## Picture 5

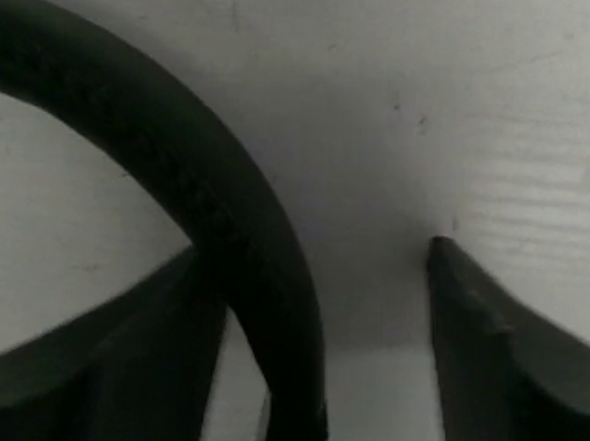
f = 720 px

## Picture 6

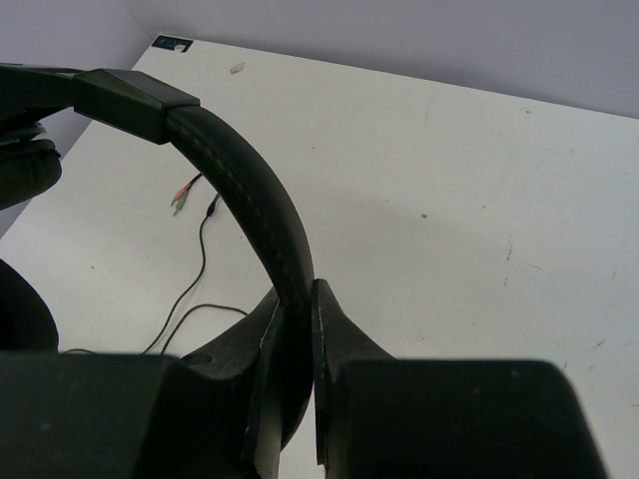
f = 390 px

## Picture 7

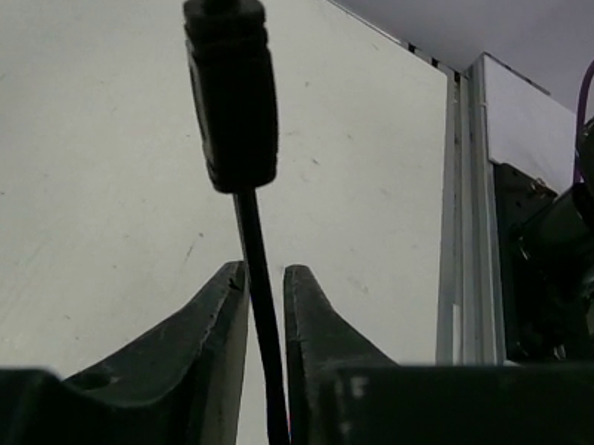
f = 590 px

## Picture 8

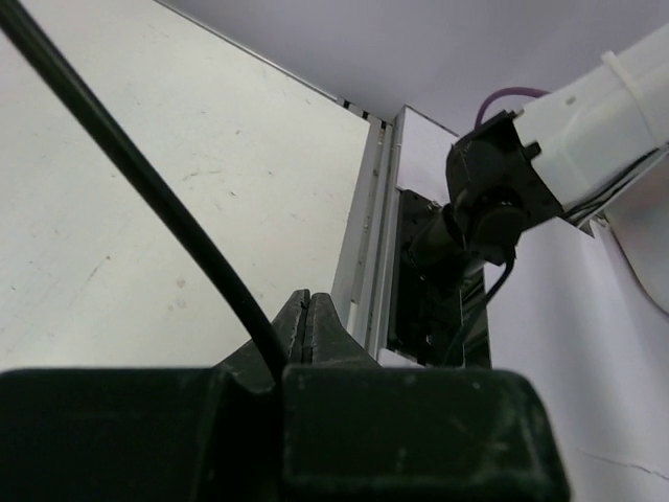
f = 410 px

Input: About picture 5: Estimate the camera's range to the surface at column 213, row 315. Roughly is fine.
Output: The camera sees the surface at column 213, row 315 at a depth of 153 millimeters.
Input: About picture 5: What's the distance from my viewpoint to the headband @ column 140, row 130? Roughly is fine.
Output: The camera sees the headband @ column 140, row 130 at a depth of 122 millimeters.
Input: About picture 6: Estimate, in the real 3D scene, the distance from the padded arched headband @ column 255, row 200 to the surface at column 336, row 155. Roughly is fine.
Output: The direct distance between the padded arched headband @ column 255, row 200 and the surface at column 336, row 155 works out to 503 millimeters.
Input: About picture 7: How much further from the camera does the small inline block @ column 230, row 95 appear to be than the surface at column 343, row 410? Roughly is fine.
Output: The depth offset of the small inline block @ column 230, row 95 relative to the surface at column 343, row 410 is 57 millimeters.
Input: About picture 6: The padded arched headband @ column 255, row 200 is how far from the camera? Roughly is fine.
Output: In camera coordinates, the padded arched headband @ column 255, row 200 has a depth of 103 millimeters.
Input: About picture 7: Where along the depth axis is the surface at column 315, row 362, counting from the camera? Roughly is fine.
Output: The range from the camera to the surface at column 315, row 362 is 83 millimeters.
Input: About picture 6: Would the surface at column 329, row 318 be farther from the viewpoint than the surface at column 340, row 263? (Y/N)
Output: N
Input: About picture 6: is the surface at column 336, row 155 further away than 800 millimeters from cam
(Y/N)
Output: N
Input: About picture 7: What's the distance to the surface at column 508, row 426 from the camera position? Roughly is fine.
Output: The camera is separated from the surface at column 508, row 426 by 32 millimeters.
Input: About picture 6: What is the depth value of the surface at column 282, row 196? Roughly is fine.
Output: The picture puts the surface at column 282, row 196 at a depth of 112 millimeters.
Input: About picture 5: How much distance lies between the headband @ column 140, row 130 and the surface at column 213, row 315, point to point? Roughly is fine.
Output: The distance of the headband @ column 140, row 130 from the surface at column 213, row 315 is about 47 millimeters.
